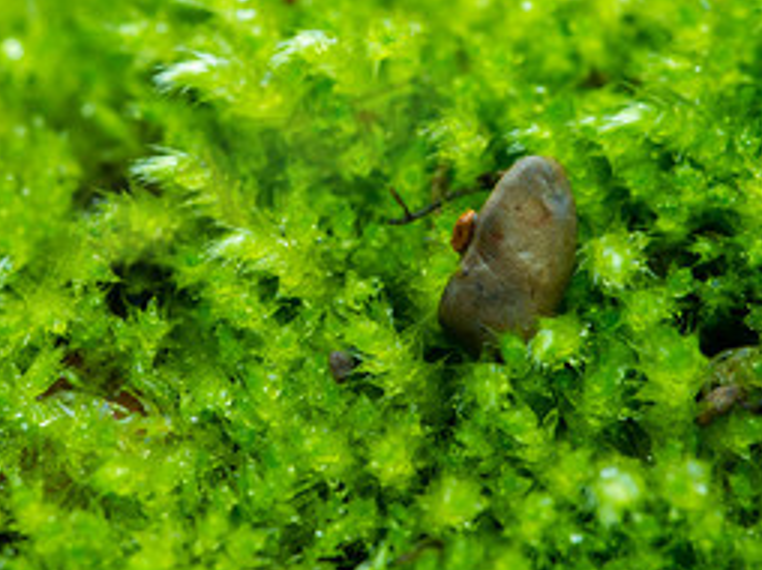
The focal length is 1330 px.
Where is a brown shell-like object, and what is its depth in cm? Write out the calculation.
Pixel: (514, 256)
Opposite edges: (472, 352), (559, 163)
Size in the image = sqrt((559 - 472)**2 + (352 - 163)**2) = 208 px
Physical size ~ 1.2 cm
Depth = focal length * physical size / size in the image = 1330 * 1.2 / 208 = 7.7 cm
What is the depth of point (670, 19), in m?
0.09
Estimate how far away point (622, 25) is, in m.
0.09
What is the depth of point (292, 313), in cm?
8.1
